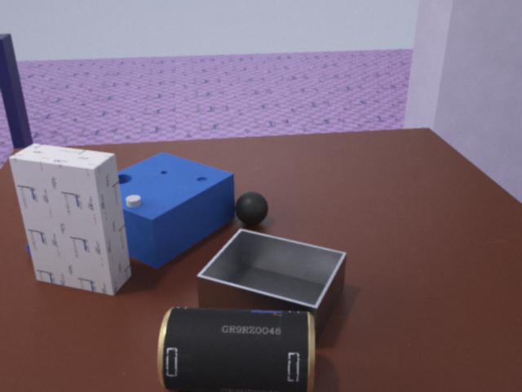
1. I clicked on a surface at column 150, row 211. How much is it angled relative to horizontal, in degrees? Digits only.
0
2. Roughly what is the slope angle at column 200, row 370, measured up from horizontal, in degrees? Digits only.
76
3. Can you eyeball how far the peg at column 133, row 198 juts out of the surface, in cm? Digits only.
0.8
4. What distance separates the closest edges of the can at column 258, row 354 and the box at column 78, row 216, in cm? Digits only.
11.3
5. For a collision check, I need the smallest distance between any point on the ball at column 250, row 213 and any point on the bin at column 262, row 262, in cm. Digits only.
7.3
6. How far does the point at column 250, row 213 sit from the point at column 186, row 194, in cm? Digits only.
8.7
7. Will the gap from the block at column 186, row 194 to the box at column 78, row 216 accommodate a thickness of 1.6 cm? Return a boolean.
true
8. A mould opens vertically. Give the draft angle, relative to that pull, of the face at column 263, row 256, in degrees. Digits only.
0
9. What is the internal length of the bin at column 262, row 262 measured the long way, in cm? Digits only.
11.5
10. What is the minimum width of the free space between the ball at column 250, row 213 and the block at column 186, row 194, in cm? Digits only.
0.6
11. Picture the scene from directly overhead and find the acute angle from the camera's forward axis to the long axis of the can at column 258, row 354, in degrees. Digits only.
87
